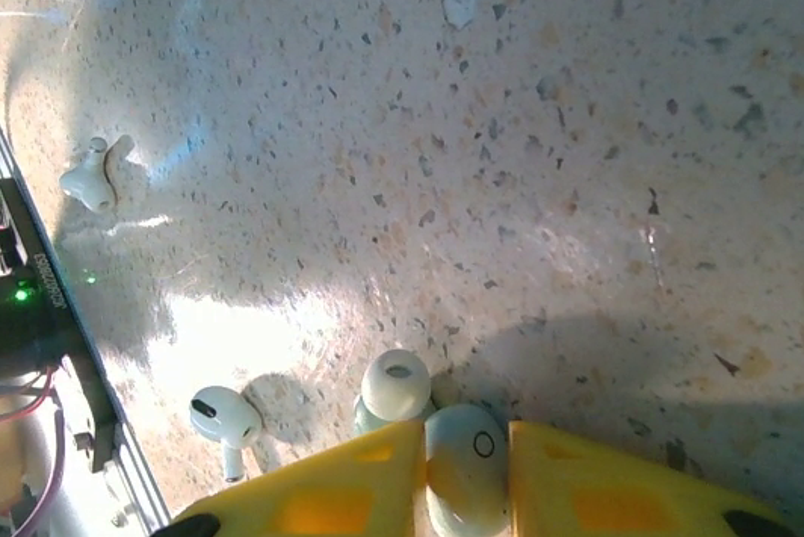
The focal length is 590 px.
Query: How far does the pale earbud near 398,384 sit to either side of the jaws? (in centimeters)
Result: Left 1.2 centimeters
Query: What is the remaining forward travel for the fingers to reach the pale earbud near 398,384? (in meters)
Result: ~0.014 meters
